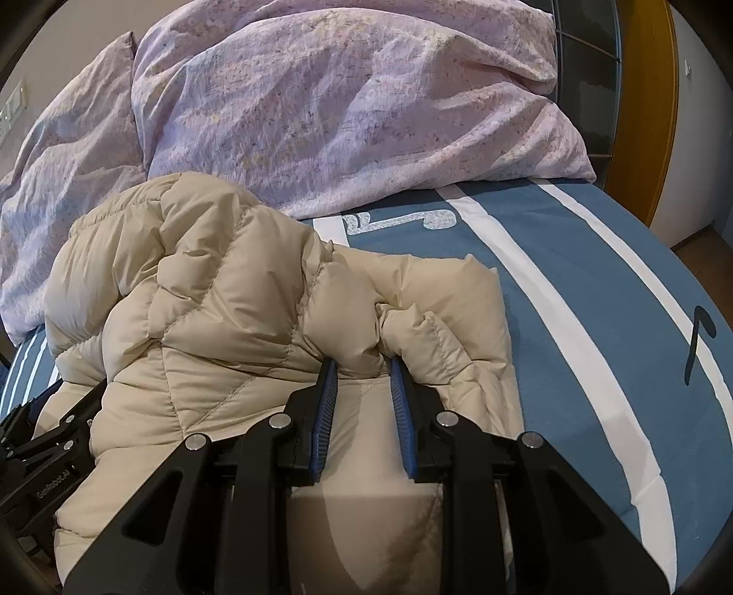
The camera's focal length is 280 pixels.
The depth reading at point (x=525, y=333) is 149 mm.
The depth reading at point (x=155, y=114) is 193 mm.
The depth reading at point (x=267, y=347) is 105 mm.
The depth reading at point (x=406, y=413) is 83 mm.
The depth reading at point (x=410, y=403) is 87 mm.
